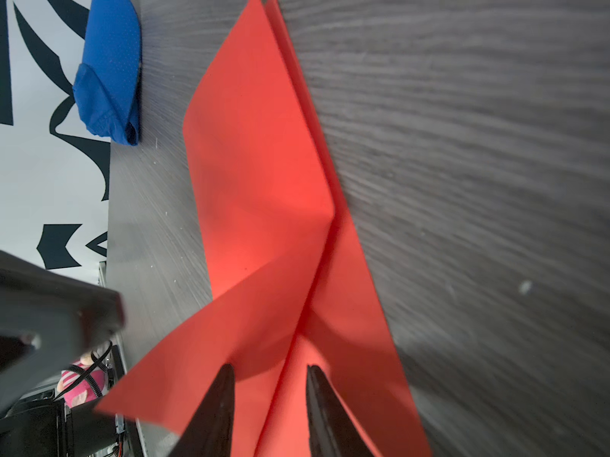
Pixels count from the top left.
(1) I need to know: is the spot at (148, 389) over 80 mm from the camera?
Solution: yes
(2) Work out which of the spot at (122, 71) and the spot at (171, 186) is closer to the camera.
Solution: In the depth comparison of the spot at (122, 71) and the spot at (171, 186), the closer one is the spot at (171, 186).
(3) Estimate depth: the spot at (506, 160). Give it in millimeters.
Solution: From the look of it, the spot at (506, 160) is 64 mm from the camera.
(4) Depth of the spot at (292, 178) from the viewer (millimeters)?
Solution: The depth of the spot at (292, 178) is 106 mm.
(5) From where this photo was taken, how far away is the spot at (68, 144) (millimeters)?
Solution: The depth of the spot at (68, 144) is 408 mm.
